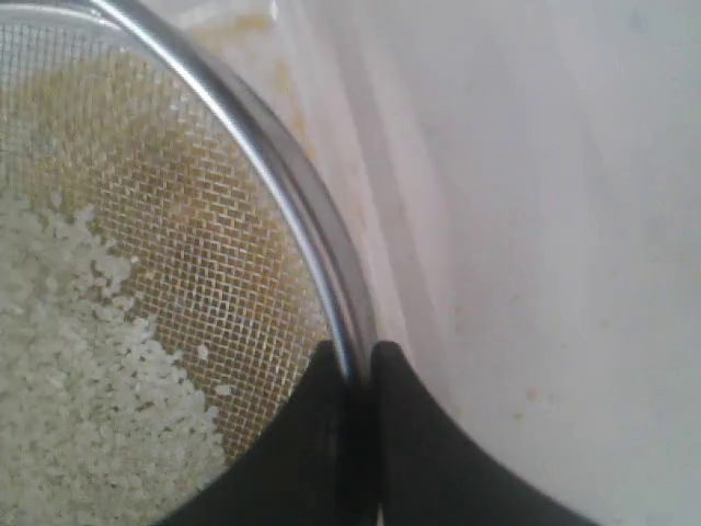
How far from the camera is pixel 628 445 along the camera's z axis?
0.156 meters

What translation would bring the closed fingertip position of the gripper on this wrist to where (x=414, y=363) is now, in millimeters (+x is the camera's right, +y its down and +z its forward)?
(19, 4, 48)

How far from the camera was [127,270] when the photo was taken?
14.6 centimetres

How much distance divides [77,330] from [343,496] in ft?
0.371

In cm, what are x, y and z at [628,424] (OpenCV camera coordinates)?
(8.0, 5.2, 15.6)

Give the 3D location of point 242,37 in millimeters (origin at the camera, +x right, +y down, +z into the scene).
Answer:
(-34, -66, 174)

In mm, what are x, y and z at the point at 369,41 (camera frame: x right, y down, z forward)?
(6, -62, 168)

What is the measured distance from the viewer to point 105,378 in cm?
14.8

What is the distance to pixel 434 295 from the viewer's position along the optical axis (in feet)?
0.548

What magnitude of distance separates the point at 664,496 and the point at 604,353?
0.145 ft

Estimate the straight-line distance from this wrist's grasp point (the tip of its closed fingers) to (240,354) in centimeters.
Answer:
3.7

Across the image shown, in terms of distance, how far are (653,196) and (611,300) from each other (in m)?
0.031

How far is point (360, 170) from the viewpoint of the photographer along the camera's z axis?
0.548 ft

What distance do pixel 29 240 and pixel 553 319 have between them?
0.149 meters

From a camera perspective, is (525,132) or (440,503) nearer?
(440,503)

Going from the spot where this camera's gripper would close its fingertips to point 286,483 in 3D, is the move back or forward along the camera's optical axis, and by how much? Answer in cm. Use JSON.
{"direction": "back", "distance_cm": 5.3}

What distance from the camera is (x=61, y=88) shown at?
14.0 centimetres

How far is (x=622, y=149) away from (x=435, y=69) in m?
0.058

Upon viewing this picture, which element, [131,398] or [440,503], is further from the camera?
[131,398]

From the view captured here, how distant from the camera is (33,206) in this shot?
14.8 centimetres

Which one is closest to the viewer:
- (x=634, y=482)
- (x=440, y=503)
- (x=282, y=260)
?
(x=440, y=503)

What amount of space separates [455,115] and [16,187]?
0.125 meters

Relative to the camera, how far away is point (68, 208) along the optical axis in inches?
5.80

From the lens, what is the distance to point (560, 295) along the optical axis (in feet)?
0.519

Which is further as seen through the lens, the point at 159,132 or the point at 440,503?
the point at 159,132

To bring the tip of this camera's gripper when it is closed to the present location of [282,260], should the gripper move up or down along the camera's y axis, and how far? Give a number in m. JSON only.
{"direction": "up", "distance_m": 0.029}

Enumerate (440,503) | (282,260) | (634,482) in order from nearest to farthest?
(440,503)
(282,260)
(634,482)
